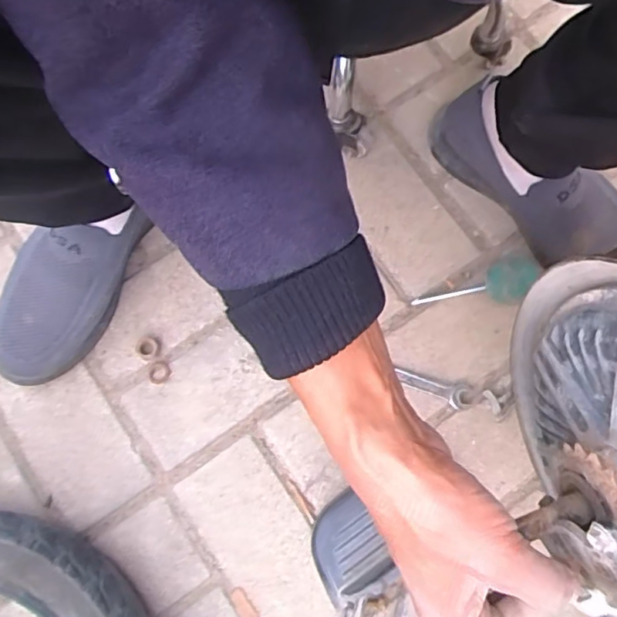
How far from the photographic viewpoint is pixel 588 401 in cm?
33.9

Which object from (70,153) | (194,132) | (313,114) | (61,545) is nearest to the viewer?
(194,132)

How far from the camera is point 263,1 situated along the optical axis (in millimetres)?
225

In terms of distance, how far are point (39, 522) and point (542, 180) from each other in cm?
53.6

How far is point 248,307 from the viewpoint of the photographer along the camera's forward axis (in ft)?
0.82

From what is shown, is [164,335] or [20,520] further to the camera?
[164,335]

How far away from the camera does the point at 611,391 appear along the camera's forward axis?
0.32 m

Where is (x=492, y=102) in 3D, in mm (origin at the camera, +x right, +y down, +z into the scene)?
(169, -190, 525)

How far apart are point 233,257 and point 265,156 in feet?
0.15

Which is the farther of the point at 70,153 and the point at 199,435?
the point at 199,435

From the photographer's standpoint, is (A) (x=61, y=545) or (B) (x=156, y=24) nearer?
(B) (x=156, y=24)

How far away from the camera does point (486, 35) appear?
1.957ft

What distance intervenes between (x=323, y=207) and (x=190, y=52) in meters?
0.08

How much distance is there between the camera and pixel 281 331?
0.826ft

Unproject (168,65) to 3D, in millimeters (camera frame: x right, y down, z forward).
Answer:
(-53, -93, 218)

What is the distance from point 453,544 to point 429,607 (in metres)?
0.04

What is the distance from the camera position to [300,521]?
21.01 inches

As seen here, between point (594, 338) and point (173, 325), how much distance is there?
385 millimetres

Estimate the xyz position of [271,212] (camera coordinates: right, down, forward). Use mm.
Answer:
(-15, -40, 240)

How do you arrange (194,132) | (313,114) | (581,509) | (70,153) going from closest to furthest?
(194,132)
(313,114)
(581,509)
(70,153)

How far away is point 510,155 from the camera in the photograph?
1.707 feet

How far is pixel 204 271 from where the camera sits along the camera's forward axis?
26.2 cm

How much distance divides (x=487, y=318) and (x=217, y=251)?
405mm
